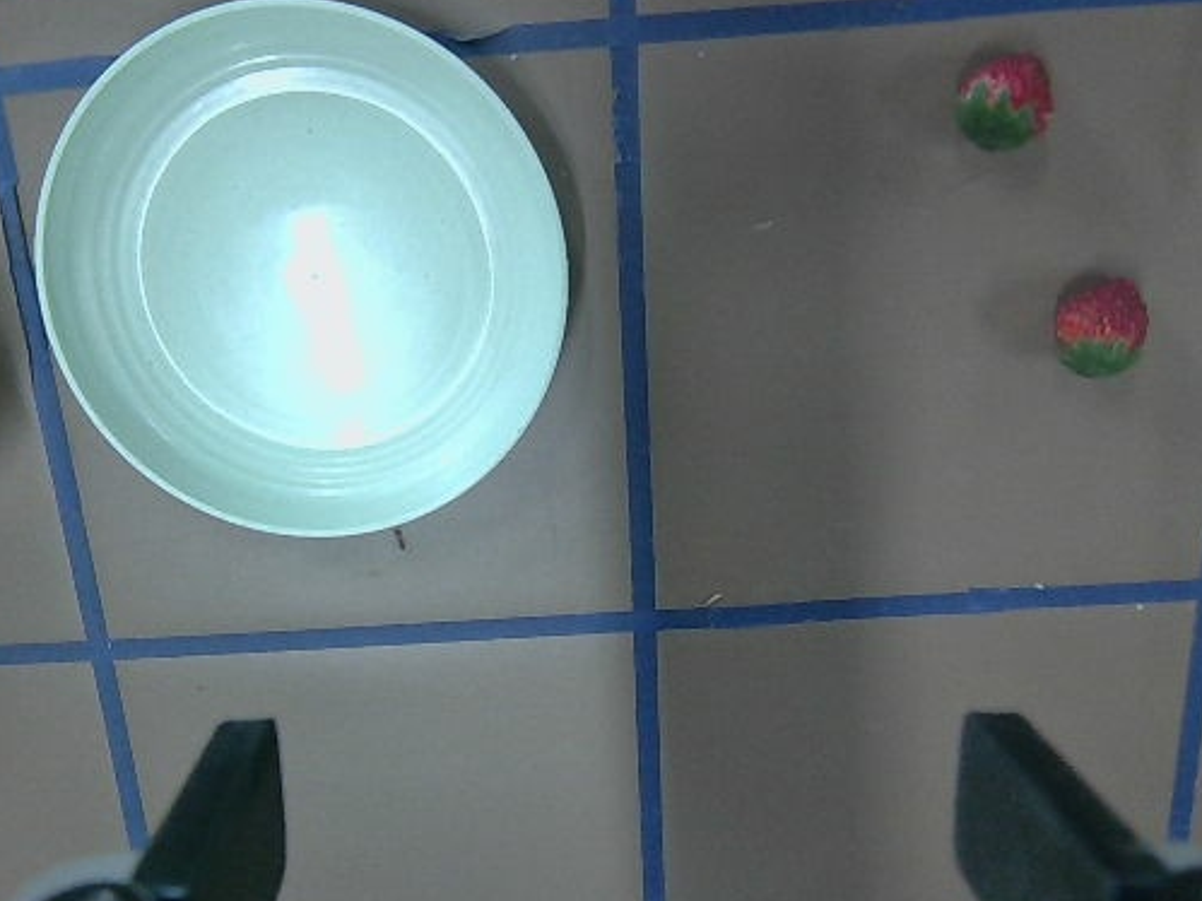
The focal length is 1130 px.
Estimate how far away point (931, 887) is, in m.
0.524
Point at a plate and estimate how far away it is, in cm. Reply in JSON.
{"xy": [302, 246], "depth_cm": 43.0}
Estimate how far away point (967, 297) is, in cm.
43.7
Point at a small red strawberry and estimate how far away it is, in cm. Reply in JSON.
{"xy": [1008, 92], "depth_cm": 38.6}
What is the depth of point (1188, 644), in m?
0.482
